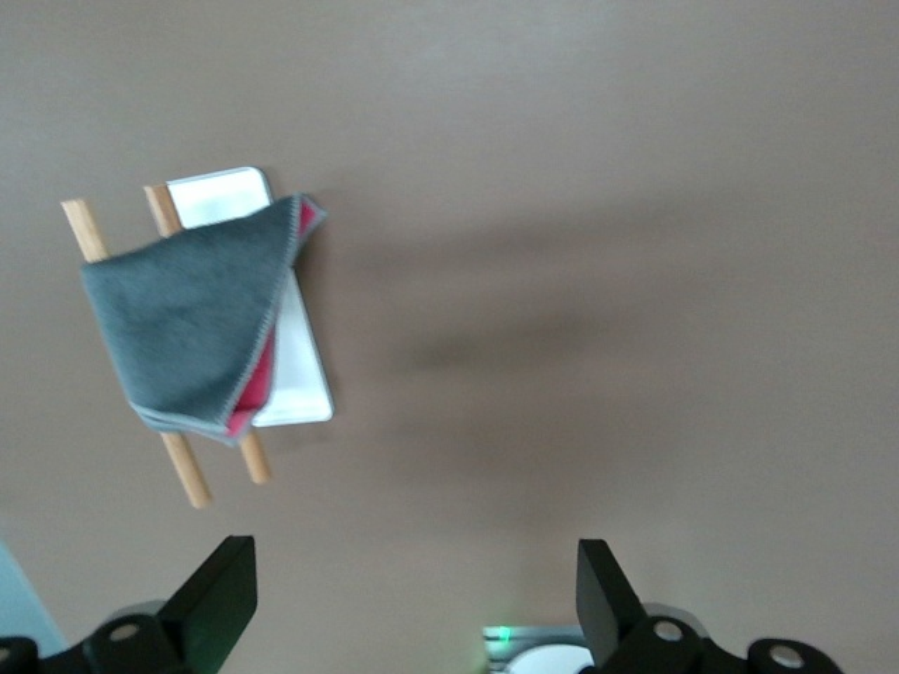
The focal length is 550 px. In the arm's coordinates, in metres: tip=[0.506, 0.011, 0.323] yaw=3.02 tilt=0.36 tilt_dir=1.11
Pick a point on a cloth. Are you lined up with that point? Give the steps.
Cloth: pixel (186, 305)
Where the gripper would land: (487, 259)
Gap right in the image ≈ -0.203 m
Gap up in the image ≈ -0.004 m
Image right, in the arm's axes = (cos(yaw), sin(yaw)) = (cos(3.02), sin(3.02)) = (-0.993, 0.121)
Image up, in the arm's axes = (-sin(yaw), cos(yaw)) = (-0.121, -0.993)
Move = gap right × image right + gap up × image up = -0.203 × (-0.993, 0.121) + (-0.004) × (-0.121, -0.993) = (0.202, -0.021) m
Goal = tip + move = (0.506, 0.011) + (0.202, -0.021) = (0.708, -0.010) m
Length of the move = √(0.202² + (-0.021)²) = 0.203 m
Lined up (within 0.02 m)? 0.203 ≥ 0.02, so no
